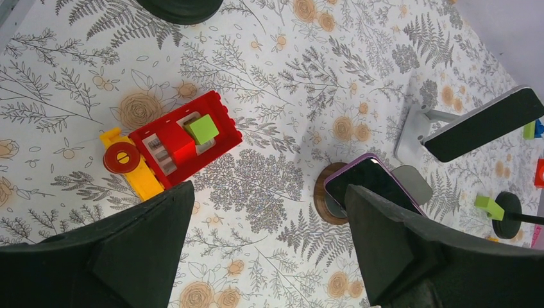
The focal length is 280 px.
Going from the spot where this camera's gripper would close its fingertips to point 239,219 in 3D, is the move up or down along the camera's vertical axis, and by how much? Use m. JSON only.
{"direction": "down", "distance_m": 0.059}

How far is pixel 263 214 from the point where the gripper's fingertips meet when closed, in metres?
0.218

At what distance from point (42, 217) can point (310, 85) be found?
0.341 metres

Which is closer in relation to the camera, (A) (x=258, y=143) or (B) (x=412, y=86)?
(A) (x=258, y=143)

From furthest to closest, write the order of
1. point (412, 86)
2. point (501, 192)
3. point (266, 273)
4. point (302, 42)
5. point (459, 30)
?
point (501, 192) > point (459, 30) > point (412, 86) > point (302, 42) > point (266, 273)

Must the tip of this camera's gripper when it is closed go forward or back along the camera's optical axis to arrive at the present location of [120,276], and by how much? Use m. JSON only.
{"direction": "back", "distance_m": 0.070}

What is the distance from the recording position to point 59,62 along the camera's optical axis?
25.8 cm

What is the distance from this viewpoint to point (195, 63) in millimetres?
317

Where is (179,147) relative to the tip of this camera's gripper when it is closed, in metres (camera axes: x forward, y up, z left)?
(0.132, 0.029, 0.093)

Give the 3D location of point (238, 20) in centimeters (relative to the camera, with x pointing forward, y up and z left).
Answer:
(34.2, 16.9, 4.3)

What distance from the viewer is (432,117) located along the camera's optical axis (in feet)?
1.590

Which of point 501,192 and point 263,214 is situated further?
point 501,192

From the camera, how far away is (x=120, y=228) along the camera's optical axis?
0.084m

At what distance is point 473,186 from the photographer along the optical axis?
0.599 m

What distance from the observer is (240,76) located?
344mm

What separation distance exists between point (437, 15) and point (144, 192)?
0.609 m

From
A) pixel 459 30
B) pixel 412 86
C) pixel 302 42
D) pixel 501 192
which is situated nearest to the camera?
pixel 302 42

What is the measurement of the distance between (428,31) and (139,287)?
61.7cm

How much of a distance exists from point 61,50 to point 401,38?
0.495m

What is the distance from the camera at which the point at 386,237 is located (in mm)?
98

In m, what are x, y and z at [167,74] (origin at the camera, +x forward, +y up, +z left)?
(0.304, 0.091, 0.117)

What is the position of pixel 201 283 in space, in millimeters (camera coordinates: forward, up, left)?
(322, -149, 84)

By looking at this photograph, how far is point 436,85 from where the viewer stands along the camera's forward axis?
534mm

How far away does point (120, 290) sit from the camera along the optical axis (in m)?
0.079

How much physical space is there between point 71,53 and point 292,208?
0.991 ft

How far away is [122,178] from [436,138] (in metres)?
0.433

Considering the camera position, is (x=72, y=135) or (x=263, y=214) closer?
(x=72, y=135)
